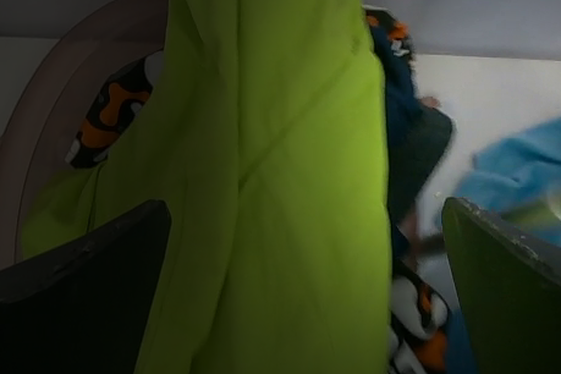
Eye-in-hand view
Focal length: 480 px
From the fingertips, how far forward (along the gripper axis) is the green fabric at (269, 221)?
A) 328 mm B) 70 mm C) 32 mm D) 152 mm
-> B
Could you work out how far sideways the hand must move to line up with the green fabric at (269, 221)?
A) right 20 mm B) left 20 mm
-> B
